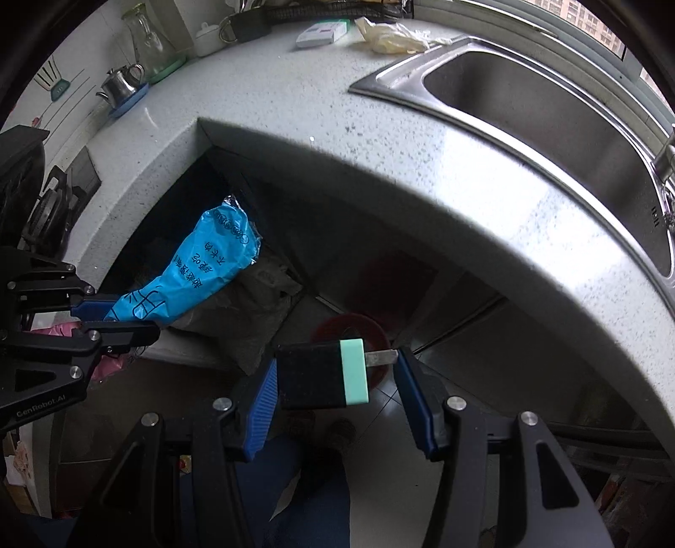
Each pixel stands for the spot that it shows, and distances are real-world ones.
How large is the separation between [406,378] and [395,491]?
94.0cm

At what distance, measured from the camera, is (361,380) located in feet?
0.335

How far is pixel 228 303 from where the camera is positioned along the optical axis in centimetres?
61.0

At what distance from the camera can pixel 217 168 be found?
0.295m

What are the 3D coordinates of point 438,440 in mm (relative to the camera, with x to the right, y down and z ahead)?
(29, 45, 61)

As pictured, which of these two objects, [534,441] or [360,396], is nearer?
[534,441]

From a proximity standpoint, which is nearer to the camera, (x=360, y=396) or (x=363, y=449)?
(x=360, y=396)

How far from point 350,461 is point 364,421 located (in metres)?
0.167

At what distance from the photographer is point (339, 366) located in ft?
0.342

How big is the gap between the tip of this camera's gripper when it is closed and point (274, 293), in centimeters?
64.4

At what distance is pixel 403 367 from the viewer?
0.099 metres

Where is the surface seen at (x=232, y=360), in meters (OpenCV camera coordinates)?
(-0.331, 0.228, 0.714)

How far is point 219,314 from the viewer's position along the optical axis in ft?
1.908

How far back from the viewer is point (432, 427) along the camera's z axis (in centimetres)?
6.5

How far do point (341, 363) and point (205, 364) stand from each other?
623mm

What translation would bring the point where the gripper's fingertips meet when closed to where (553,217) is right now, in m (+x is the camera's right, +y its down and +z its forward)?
(0.149, -0.085, 0.000)

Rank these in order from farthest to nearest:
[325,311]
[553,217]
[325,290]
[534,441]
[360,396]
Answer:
[325,311] > [325,290] > [553,217] > [360,396] > [534,441]

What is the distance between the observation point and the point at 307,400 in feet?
0.333

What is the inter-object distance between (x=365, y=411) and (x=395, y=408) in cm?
10.6

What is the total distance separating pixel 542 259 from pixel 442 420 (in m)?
0.123

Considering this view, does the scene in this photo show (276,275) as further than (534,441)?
Yes

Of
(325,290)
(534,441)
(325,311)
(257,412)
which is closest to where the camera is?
(534,441)

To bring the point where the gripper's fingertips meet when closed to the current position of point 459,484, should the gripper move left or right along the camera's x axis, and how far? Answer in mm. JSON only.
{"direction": "right", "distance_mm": 27}

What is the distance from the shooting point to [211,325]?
0.569 metres

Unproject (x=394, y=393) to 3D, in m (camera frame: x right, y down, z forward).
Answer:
(0.189, 0.377, 0.832)

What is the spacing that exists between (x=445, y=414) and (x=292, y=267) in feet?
1.851

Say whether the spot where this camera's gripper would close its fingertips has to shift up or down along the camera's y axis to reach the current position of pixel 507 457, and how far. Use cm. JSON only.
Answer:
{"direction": "down", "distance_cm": 1.9}
